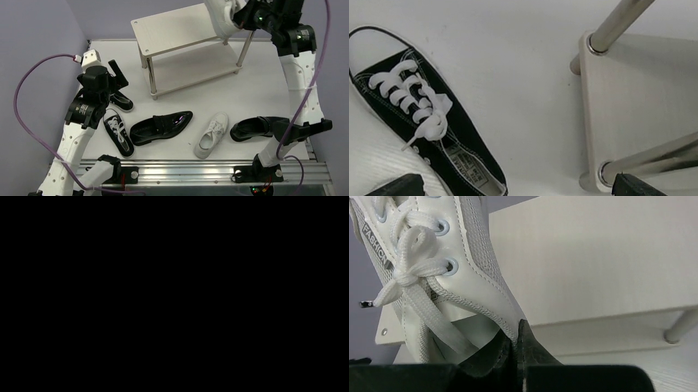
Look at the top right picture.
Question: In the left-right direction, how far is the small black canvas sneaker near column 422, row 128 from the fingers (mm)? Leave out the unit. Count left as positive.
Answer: 95

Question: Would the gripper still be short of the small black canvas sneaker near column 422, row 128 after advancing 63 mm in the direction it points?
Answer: Yes.

